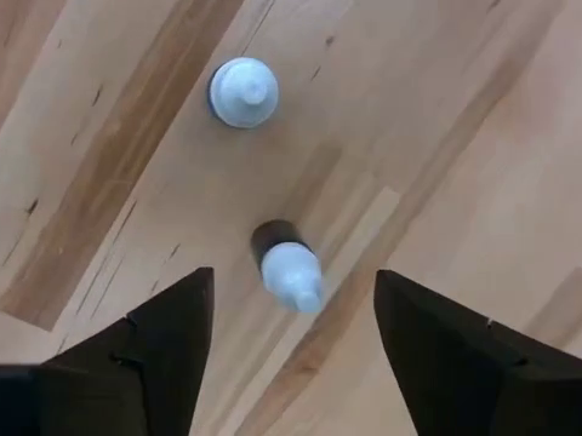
[request] What's the distance to the spot at (130, 86) from the camera position in cm? Number only.
[reply] 12.3
[request] How far is the spot at (458, 57) from me, looking through this camera in cm? Number only.
[reply] 14.7
[request] Distance of the spot at (481, 135) from the lens in cm? Number only.
[reply] 15.8
[request] Which is nearer to the camera, would you say: the spot at (466, 273) or the spot at (205, 92)?
[reply] spot at (205, 92)
[request] Say the depth of the spot at (578, 349). Report lengths in cm. Number only.
[reply] 20.6
[request] Tell me if the spot at (167, 61) is nearer to the camera than 7.9 cm.
[reply] Nope.
[request] distance the spot at (481, 135) and the spot at (205, 92)
Report lengths in cm. Number only.
[reply] 10.7
[request] The spot at (578, 349) is how far from the spot at (130, 86) in cm? Number only.
[reply] 24.0
